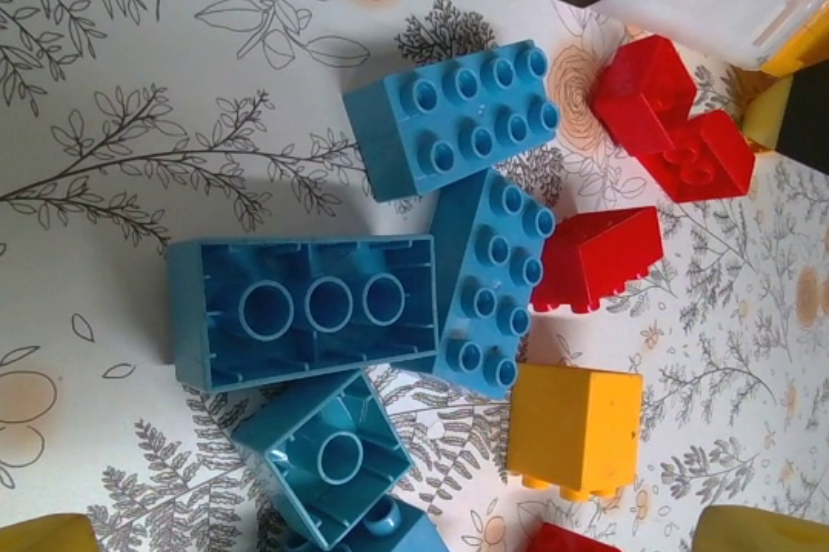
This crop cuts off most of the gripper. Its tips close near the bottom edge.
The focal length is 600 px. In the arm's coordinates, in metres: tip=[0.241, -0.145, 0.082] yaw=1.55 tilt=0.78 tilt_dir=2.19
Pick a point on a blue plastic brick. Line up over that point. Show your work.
Blue plastic brick: pixel (431, 125)
Where the gripper would land: (244, 467)
Error right in the image ≈ 0.052 m
Error up in the image ≈ 0.084 m
Image right, in the arm's axes = (cos(yaw), sin(yaw)) = (cos(1.55), sin(1.55)) = (0.021, 1.000)
Image up, in the arm's axes = (-sin(yaw), cos(yaw)) = (-1.000, 0.021)
Move = error right × image right + error up × image up = 0.052 × (0.021, 1.000) + 0.084 × (-1.000, 0.021) = (-0.083, 0.054) m
New position = tip + move = (0.241, -0.145) + (-0.083, 0.054) = (0.158, -0.091) m
Length of the move = √((-0.083)² + 0.054²) = 0.099 m
Lined up before the move (within 0.02 m)? 0.099 ≥ 0.02, so no
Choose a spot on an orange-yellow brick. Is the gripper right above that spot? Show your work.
Orange-yellow brick: pixel (574, 415)
Where the gripper would land: (244, 467)
Error right in the image ≈ 0.107 m
Error up in the image ≈ 0.000 m
Image right, in the arm's axes = (cos(yaw), sin(yaw)) = (cos(1.55), sin(1.55)) = (0.021, 1.000)
Image up, in the arm's axes = (-sin(yaw), cos(yaw)) = (-1.000, 0.021)
Move = error right × image right + error up × image up = 0.107 × (0.021, 1.000) + 0.000 × (-1.000, 0.021) = (0.002, 0.107) m
New position = tip + move = (0.241, -0.145) + (0.002, 0.107) = (0.243, -0.038) m
Length of the move = √(0.002² + 0.107²) = 0.107 m
Lined up (within 0.02 m)? 0.107 ≥ 0.02, so no
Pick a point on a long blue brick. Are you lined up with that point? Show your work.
Long blue brick: pixel (263, 309)
Where the gripper would land: (244, 467)
Error right in the image ≈ 0.003 m
Error up in the image ≈ 0.036 m
Image right, in the arm's axes = (cos(yaw), sin(yaw)) = (cos(1.55), sin(1.55)) = (0.021, 1.000)
Image up, in the arm's axes = (-sin(yaw), cos(yaw)) = (-1.000, 0.021)
Move = error right × image right + error up × image up = 0.003 × (0.021, 1.000) + 0.036 × (-1.000, 0.021) = (-0.036, 0.004) m
New position = tip + move = (0.241, -0.145) + (-0.036, 0.004) = (0.205, -0.141) m
Length of the move = √((-0.036)² + 0.004²) = 0.036 m
Lined up (within 0.02 m)? 0.036 ≥ 0.02, so no
